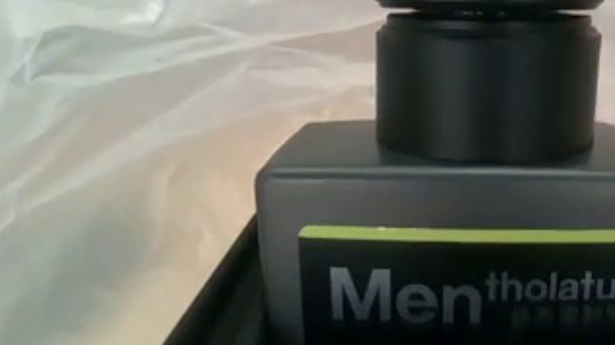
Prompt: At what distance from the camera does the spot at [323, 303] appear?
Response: Roughly 0.084 meters from the viewpoint.

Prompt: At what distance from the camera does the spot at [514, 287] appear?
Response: Roughly 0.078 meters from the viewpoint.

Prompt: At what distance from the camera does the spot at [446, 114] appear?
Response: Roughly 0.085 meters from the viewpoint.

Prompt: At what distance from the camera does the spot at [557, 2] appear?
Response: Roughly 0.080 meters from the viewpoint.

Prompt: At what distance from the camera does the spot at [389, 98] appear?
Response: Roughly 0.092 meters from the viewpoint.

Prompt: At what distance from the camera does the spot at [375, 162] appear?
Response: Roughly 0.085 meters from the viewpoint.

